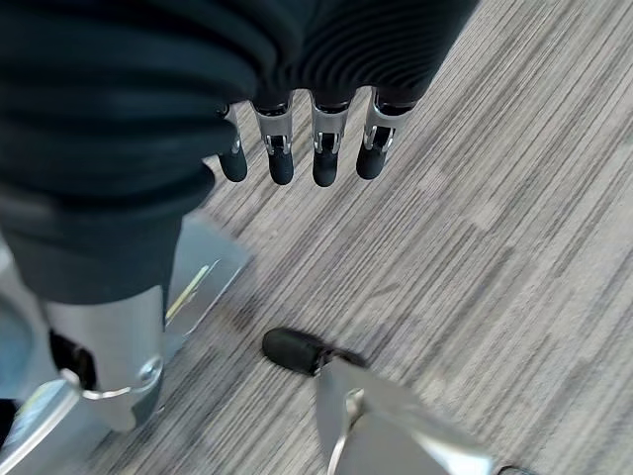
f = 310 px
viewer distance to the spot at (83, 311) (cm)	6.8
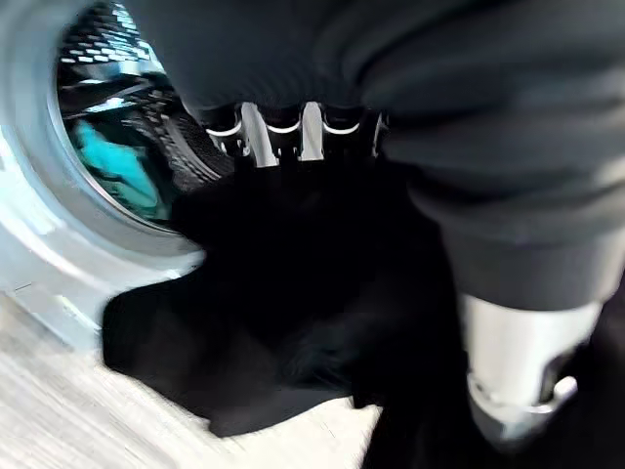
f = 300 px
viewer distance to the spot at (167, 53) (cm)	6.9
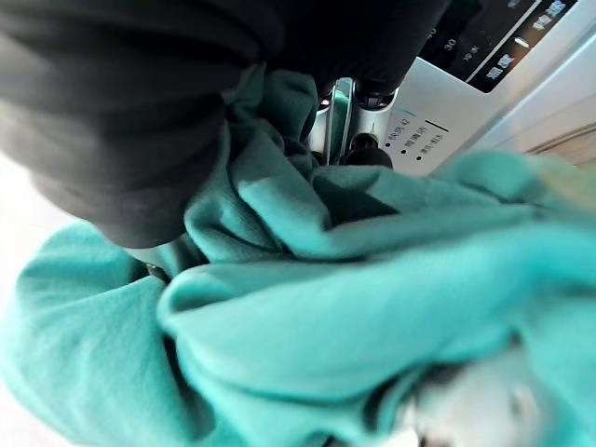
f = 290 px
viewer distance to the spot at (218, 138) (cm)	7.0
